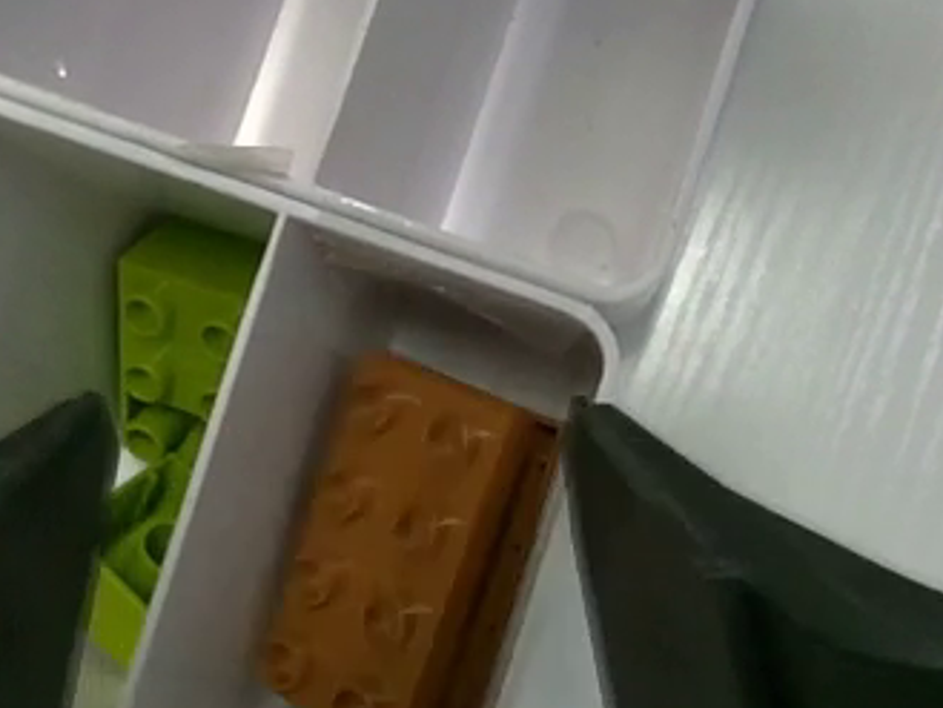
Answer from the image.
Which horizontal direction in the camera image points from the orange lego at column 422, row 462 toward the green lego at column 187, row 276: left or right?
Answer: left
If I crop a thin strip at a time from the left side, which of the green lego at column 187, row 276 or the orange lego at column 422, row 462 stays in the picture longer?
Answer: the orange lego
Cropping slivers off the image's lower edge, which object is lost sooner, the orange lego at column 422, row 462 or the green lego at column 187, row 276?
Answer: the orange lego
